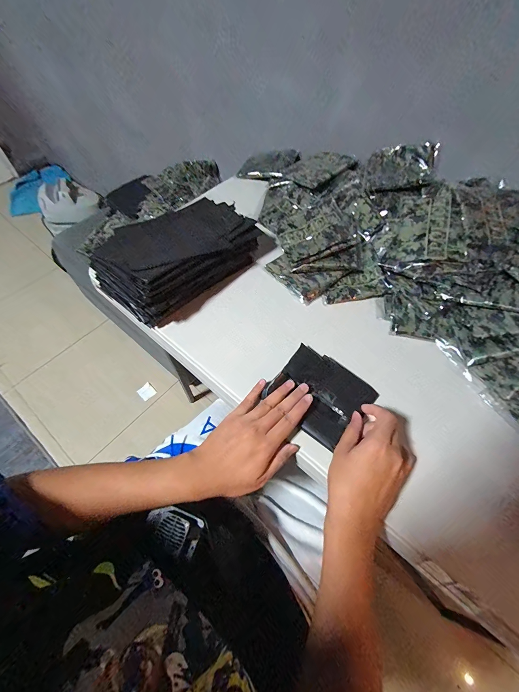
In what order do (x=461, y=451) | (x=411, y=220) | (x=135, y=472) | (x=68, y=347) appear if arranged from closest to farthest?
(x=135, y=472)
(x=461, y=451)
(x=411, y=220)
(x=68, y=347)

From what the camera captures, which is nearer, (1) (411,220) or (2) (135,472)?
(2) (135,472)

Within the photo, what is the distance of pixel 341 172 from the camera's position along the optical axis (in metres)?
0.627

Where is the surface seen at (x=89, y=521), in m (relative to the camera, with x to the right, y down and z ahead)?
(-0.204, 0.211, 0.346)

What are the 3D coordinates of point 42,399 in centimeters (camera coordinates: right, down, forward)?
(-101.9, 25.2, 135.6)

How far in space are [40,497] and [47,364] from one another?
4.112 feet

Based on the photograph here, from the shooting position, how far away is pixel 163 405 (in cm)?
123.9

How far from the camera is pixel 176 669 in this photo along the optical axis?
279mm

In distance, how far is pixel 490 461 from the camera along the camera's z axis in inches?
16.57

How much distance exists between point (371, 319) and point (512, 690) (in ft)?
4.325

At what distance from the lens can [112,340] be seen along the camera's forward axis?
143.2 cm

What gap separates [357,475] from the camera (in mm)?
336

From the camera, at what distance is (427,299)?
1.667 ft

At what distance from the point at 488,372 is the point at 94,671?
0.585 m

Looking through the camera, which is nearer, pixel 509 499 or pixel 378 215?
pixel 509 499

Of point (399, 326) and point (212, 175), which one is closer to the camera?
point (399, 326)

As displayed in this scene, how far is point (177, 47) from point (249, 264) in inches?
31.46

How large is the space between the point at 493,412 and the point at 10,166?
2.962 metres

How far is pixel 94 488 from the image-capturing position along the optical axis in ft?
1.164

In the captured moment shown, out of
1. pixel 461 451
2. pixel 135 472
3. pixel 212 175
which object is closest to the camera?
pixel 135 472

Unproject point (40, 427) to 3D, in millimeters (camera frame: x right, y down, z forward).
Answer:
(-1022, 379, 1348)

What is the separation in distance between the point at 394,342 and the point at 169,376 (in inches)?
44.50

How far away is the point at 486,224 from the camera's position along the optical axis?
1.531 ft
